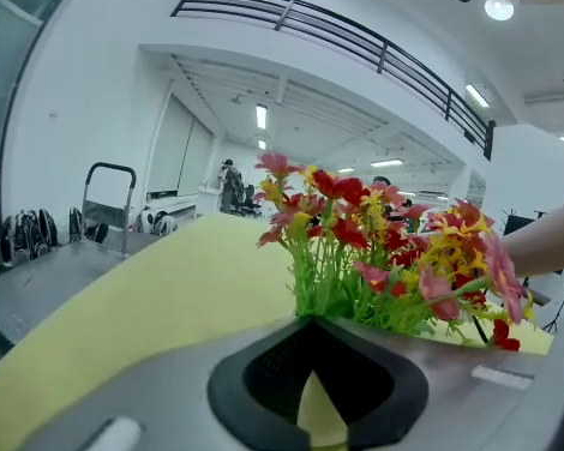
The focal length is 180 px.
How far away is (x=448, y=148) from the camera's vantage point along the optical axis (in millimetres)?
2083

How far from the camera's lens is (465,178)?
2254 millimetres

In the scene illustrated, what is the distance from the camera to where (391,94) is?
6.033ft

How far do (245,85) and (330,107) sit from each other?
1561 mm

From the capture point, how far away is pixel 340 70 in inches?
68.85

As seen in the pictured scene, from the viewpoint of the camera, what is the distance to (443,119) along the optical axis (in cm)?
192.8

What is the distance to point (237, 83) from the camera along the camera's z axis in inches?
109.10

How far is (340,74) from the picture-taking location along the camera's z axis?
1.771 meters

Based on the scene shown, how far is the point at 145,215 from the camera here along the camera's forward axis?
2.698m

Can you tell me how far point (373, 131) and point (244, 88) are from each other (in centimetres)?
256.3

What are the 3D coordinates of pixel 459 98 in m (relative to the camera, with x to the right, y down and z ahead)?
(3.150, -2.431, 1.984)

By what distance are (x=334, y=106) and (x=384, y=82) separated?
101.5 cm

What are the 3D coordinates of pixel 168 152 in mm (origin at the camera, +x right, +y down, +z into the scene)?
(-2512, -1569, 3616)

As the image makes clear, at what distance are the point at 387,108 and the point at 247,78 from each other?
2.222 metres

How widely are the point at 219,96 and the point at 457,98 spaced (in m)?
4.823

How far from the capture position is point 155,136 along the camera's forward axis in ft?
9.015

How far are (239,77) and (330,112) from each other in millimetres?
1699

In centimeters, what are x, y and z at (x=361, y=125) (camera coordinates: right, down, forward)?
(146.6, -194.3, 299.4)
